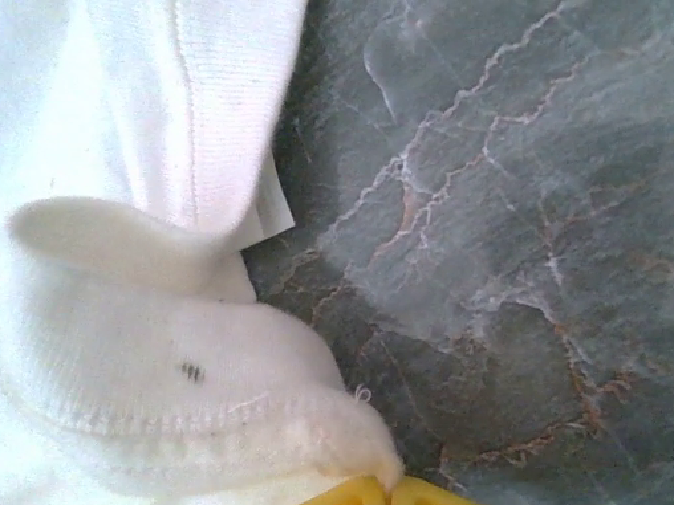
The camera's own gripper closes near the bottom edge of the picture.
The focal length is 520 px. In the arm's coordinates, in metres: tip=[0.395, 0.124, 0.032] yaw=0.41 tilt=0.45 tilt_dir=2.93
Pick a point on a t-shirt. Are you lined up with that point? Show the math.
T-shirt: at (161, 392)
Where the gripper would land: (418, 466)
Error right in the image: about -0.035 m
Error up in the image: about 0.022 m
Image right, in the arm's axes = (cos(yaw), sin(yaw)) = (cos(0.41), sin(0.41)) = (0.917, 0.399)
Image up, in the arm's axes = (-sin(yaw), cos(yaw)) = (-0.399, 0.917)
Move = error right * image right + error up * image up = -0.035 * (0.917, 0.399) + 0.022 * (-0.399, 0.917) = (-0.041, 0.006) m
Target = tip + move = (0.395, 0.124) + (-0.041, 0.006) = (0.354, 0.130) m
Length of the move = sqrt((-0.041)^2 + 0.006^2) = 0.041 m
Lined up (within 0.02 m)? 0.041 >= 0.02, so no
